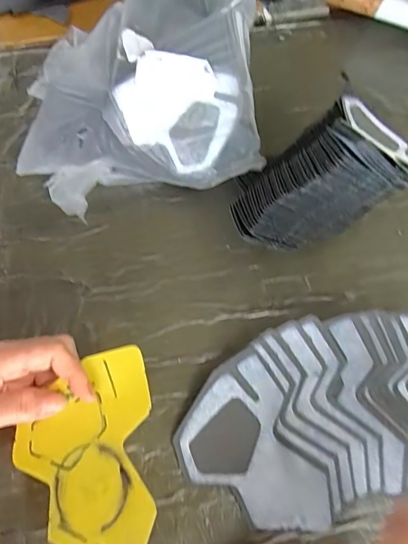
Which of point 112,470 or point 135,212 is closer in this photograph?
point 112,470

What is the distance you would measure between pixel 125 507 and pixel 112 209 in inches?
10.29

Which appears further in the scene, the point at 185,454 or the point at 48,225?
the point at 48,225

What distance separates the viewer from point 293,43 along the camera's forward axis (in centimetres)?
53.7

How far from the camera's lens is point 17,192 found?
0.391m

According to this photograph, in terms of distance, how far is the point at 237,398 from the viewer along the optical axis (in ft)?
1.101

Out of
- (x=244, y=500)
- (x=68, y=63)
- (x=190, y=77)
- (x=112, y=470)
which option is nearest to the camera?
(x=112, y=470)

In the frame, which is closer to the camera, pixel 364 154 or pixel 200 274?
pixel 364 154

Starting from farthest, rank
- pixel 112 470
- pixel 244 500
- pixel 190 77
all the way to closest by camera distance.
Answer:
pixel 190 77, pixel 244 500, pixel 112 470

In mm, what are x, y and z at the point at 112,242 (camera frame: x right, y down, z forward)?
(-93, -30, 385)

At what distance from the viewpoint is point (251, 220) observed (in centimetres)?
35.7

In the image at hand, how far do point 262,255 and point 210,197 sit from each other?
0.081 metres

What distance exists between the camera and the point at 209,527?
307mm

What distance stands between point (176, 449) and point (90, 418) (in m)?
0.080

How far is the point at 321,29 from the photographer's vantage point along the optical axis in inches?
22.09

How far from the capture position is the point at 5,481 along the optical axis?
28.7cm

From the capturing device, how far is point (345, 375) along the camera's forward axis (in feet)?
1.140

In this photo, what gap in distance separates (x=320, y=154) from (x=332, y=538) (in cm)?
29.0

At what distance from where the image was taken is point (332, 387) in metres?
0.344

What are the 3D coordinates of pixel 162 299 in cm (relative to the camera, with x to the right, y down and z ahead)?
(-4.2, 2.4, 37.4)

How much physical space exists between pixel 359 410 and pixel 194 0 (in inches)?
15.47

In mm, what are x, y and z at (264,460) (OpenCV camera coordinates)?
(39, 138, 323)

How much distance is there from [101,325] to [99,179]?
151 mm
